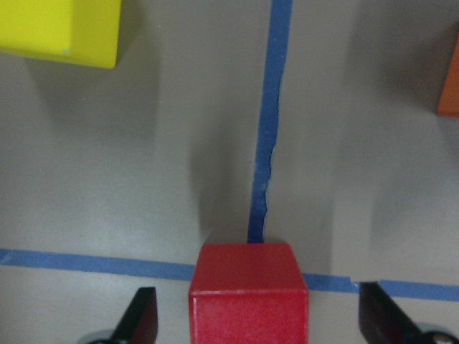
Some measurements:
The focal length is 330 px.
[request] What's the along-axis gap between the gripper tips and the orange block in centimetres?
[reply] 0.5 centimeters.
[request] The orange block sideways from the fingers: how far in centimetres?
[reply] 9.0 centimeters to the right.
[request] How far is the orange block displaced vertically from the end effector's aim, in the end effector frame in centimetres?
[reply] 8.9 centimeters up.
